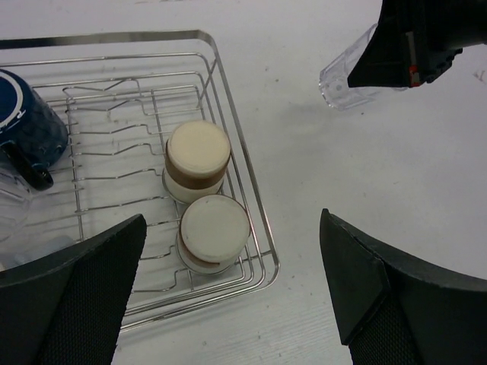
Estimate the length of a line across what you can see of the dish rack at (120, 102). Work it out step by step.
Real size ~ 33.3 cm
Opposite edges: (88, 35), (169, 317)
Apparent size = sqrt((169 - 88)**2 + (317 - 35)**2) = 293 px
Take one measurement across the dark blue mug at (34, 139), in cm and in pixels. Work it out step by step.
Real size ~ 9.8 cm
Opposite edges: (34, 90), (34, 187)
Apparent size = 187 - 90 = 97 px
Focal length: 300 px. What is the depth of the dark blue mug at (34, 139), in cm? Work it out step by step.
Distance from the camera = focal length * real size / apparent size = 300 * 9.8 / 97 = 30.3 cm
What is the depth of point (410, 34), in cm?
25.3
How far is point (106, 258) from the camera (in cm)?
11.2
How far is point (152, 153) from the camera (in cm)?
40.7
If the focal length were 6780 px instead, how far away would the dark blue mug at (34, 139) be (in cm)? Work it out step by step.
Distance from the camera = focal length * real size / apparent size = 6780 * 9.8 / 97 = 685.0 cm
